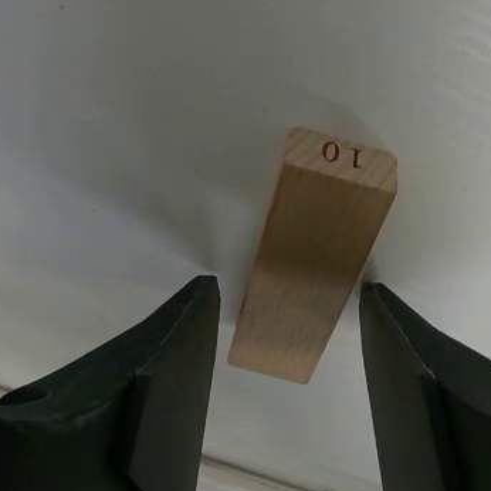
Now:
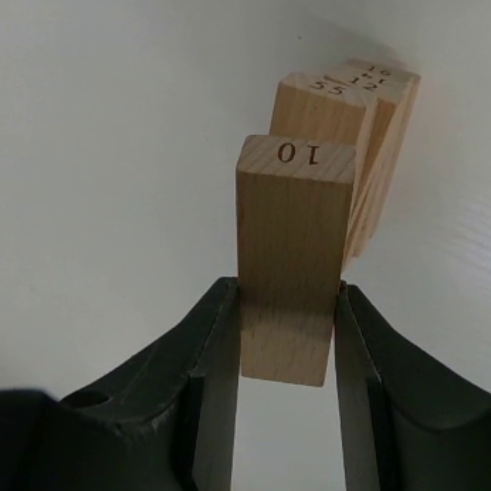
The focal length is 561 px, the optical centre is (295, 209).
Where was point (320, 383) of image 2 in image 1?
moved
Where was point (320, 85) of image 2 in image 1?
moved
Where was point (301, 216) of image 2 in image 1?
moved
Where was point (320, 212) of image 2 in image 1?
moved
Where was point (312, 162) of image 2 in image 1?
moved
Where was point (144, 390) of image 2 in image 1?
on the gripper
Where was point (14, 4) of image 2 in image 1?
out of view
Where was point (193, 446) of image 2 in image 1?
on the gripper
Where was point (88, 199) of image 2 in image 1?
out of view
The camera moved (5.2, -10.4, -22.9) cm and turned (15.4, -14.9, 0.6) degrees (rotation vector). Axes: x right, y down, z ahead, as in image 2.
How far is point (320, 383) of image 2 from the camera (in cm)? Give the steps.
Match in image 1: it moved, so can't triangulate
Depth ≈ 15.2 cm
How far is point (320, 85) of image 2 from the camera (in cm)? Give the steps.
Match in image 1: it moved, so can't triangulate
Depth ≈ 14.9 cm
